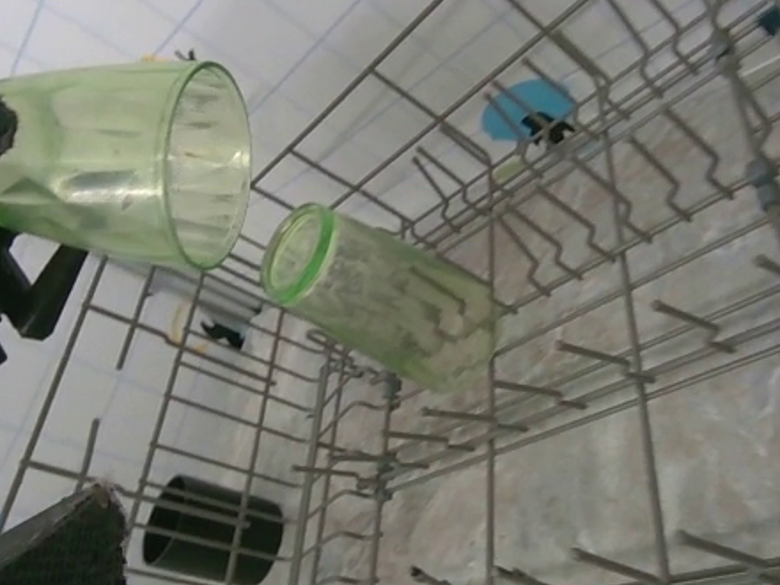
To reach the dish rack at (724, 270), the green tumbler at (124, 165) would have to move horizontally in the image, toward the right.
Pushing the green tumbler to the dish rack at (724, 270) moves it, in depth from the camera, farther
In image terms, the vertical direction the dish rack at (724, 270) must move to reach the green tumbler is up.
